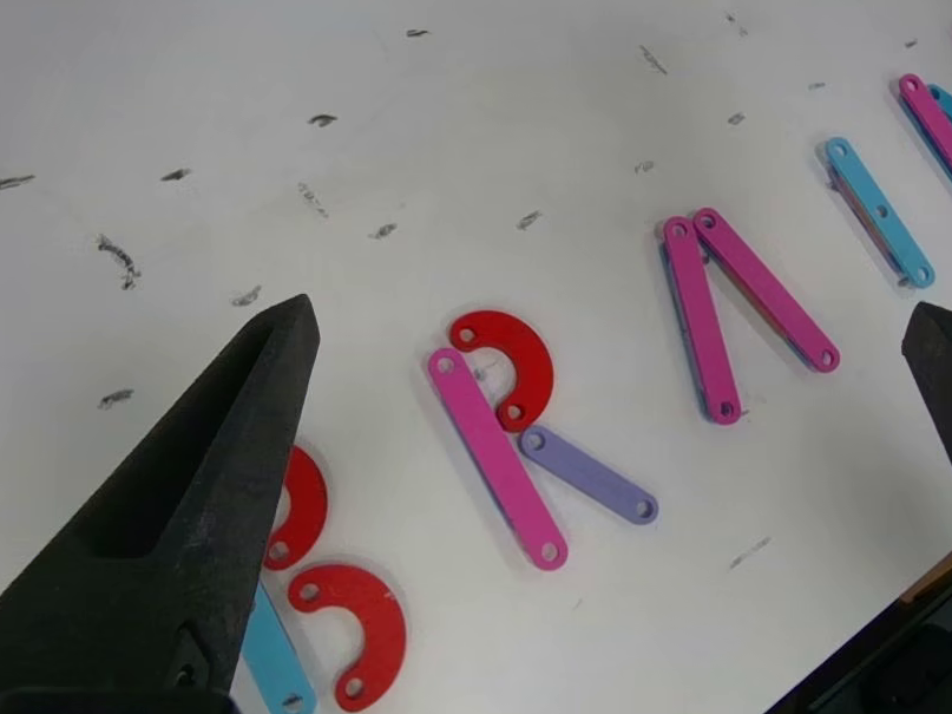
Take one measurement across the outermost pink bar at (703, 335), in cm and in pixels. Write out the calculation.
True size ≈ 13.1 cm
Edge pixels: (674, 218), (726, 424)
Size in the image = sqrt((726 - 674)^2 + (424 - 218)^2) = 212 px
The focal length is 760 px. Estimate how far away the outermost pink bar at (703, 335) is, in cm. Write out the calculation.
Depth = focal length * true size / size in the image = 760 * 13.1 / 212 = 47.0 cm
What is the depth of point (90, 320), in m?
0.38
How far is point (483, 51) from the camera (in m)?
0.48
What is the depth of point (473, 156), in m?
0.46
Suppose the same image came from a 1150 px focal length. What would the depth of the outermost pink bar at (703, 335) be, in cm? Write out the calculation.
Depth = focal length * true size / size in the image = 1150 * 13.1 / 212 = 71.1 cm
